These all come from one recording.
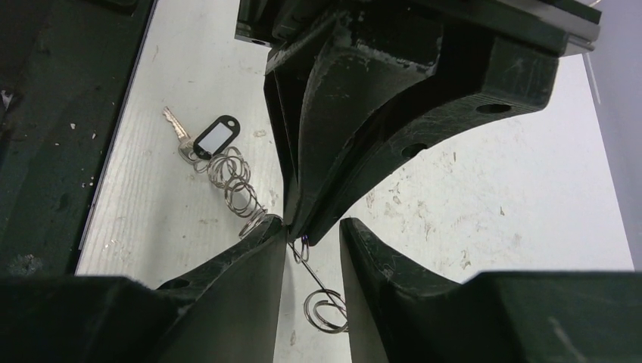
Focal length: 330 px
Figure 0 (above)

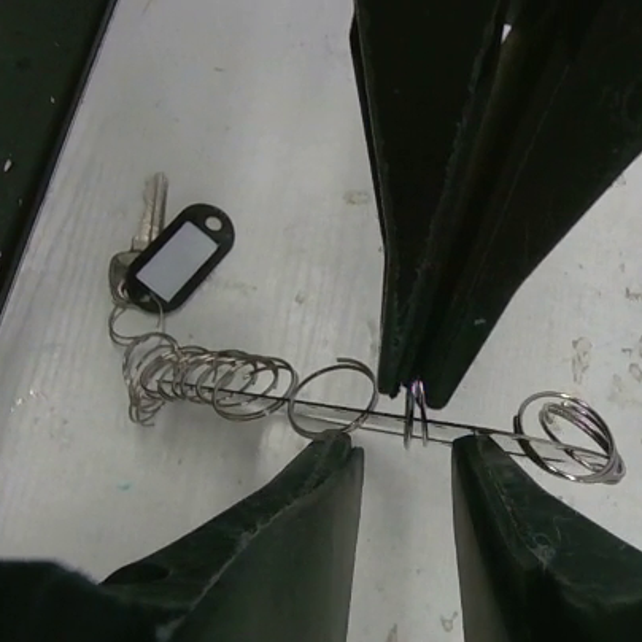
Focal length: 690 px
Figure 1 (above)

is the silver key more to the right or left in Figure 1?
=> left
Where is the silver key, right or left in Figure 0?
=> left
